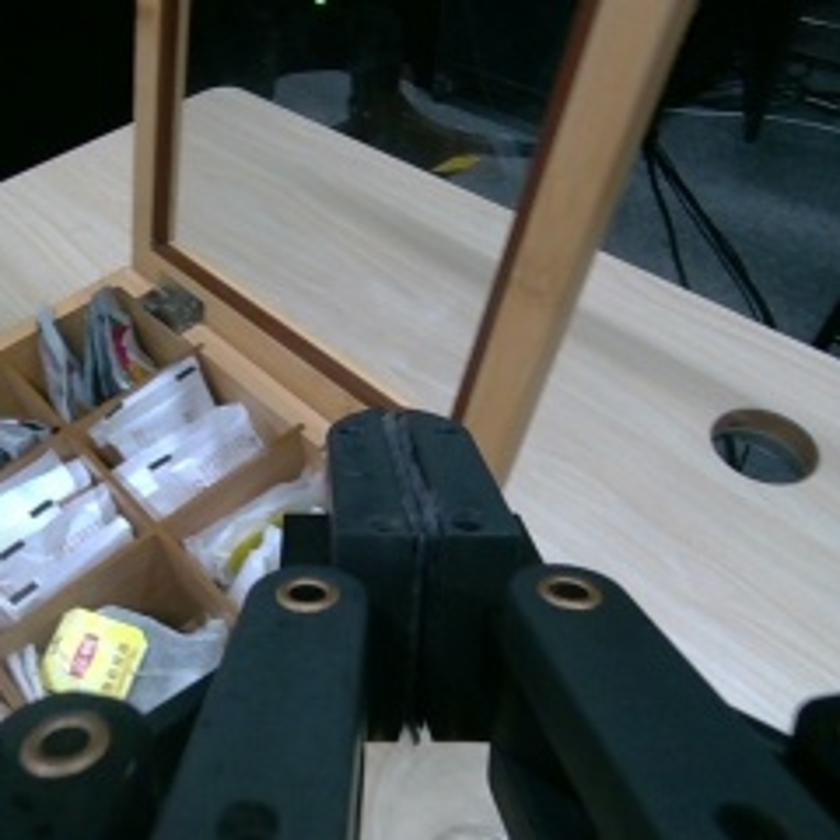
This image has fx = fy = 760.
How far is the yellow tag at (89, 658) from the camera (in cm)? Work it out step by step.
Physical span ≈ 3.1 cm
Opposite edges: (51, 644), (134, 674)
Span in the image = √((134 − 51)² + (674 − 644)²) = 88 px
Depth = focal length × physical span ÷ span in the image = 760 × 3.1 ÷ 88 = 26.8 cm
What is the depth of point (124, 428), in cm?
32.6
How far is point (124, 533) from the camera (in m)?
0.282
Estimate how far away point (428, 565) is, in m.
0.080
